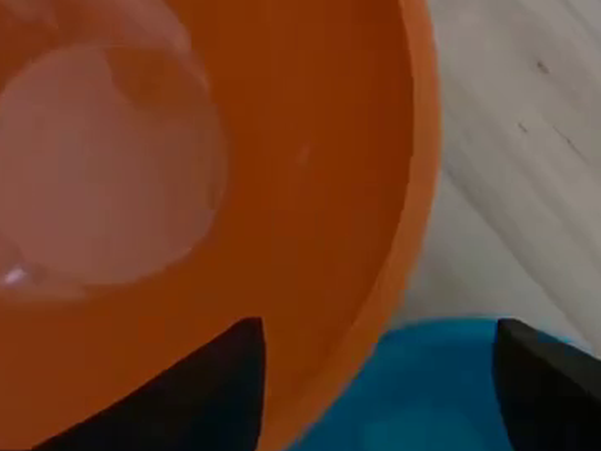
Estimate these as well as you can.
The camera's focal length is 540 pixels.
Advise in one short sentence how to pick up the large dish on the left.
Grip it by its rim and keep it level so that nothing inside spills.
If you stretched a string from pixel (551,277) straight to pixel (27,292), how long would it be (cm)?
21.9 cm
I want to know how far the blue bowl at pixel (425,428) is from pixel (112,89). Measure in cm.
19.1 cm
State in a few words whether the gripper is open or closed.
It is open.
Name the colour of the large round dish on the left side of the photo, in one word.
Orange
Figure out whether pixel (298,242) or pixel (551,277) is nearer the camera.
pixel (298,242)
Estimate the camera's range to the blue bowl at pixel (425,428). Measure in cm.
22.3 cm
